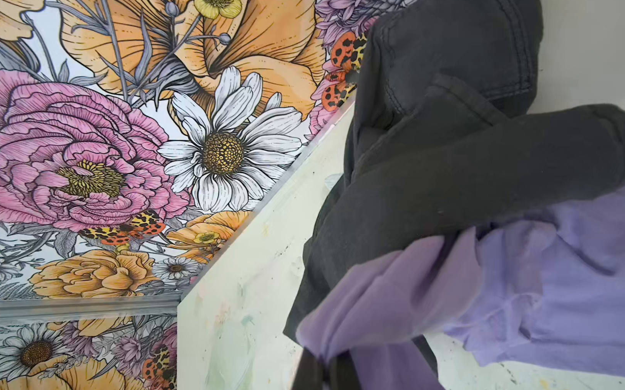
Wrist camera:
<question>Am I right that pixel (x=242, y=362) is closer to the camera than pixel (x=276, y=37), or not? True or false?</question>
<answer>False.</answer>
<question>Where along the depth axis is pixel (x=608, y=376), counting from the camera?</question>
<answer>It's about 18.7 centimetres away.</answer>
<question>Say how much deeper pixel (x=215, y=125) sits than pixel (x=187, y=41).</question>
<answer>Roughly 10.6 centimetres farther from the camera.</answer>
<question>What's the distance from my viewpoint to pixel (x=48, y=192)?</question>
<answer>That's 47.8 centimetres.</answer>
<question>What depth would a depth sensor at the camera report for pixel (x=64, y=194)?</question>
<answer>Estimated at 49.0 centimetres.</answer>
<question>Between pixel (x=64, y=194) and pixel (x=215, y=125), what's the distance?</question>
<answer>The distance is about 29.8 centimetres.</answer>
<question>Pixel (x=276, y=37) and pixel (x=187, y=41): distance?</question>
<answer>Looks like 12.1 centimetres.</answer>
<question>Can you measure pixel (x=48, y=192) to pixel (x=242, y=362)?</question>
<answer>46.5 centimetres</answer>
